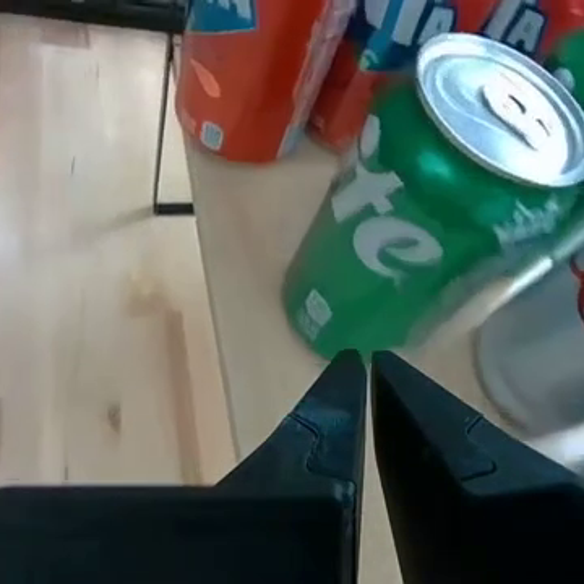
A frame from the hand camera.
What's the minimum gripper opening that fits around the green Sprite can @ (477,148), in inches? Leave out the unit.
2.2
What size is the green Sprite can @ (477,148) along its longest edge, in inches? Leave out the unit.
5.0
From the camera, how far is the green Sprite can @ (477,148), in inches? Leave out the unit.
5.1
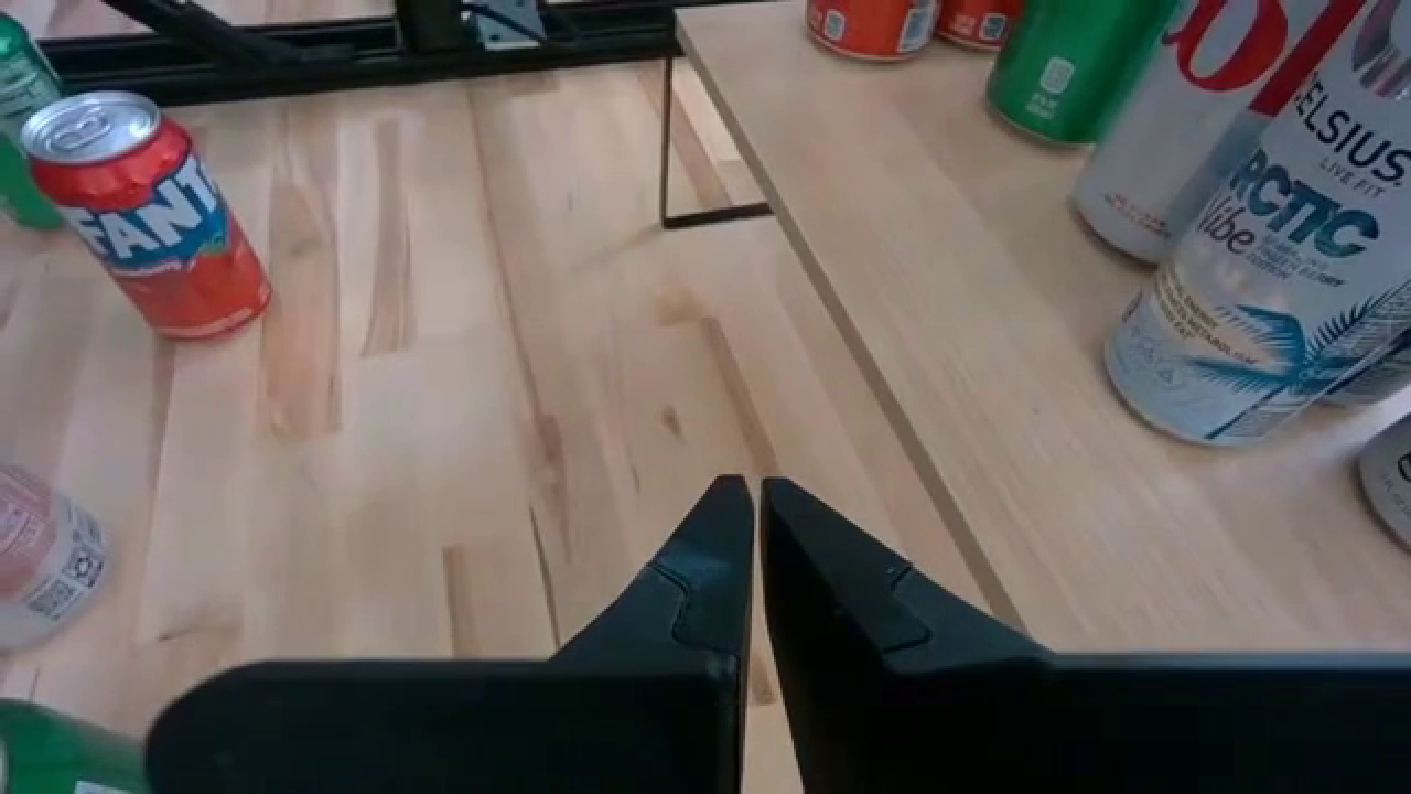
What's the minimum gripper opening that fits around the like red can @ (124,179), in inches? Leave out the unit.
2.6
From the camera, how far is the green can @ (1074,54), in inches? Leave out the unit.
11.3
